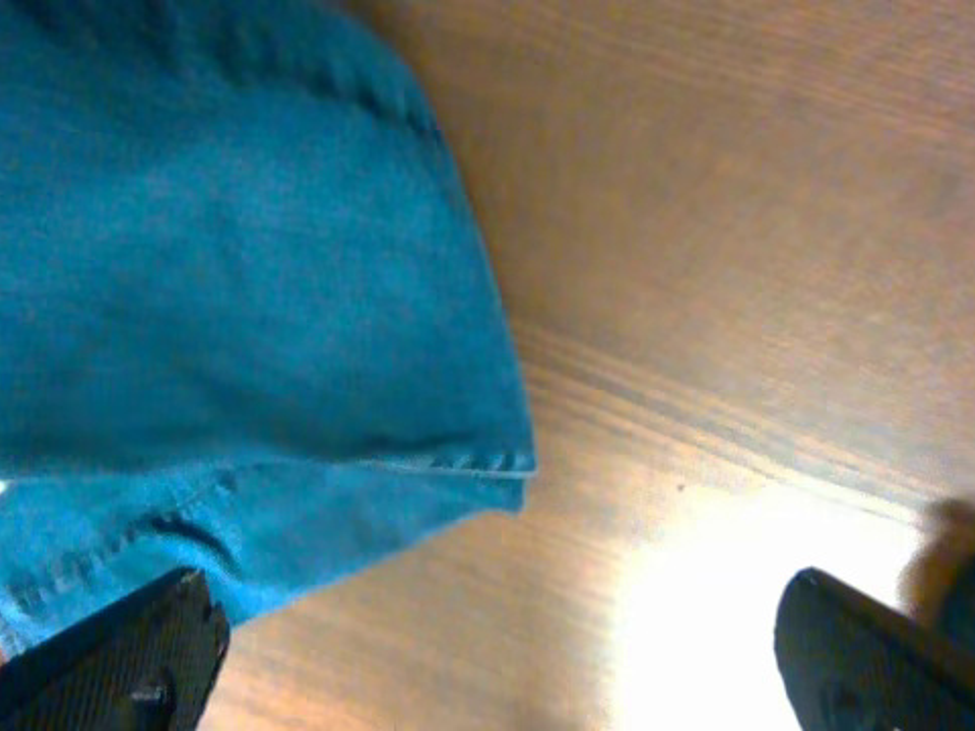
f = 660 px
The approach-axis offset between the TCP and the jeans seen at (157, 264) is 26 centimeters.
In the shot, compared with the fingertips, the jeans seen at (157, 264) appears higher.
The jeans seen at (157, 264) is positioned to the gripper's left.
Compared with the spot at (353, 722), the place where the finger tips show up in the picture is higher.
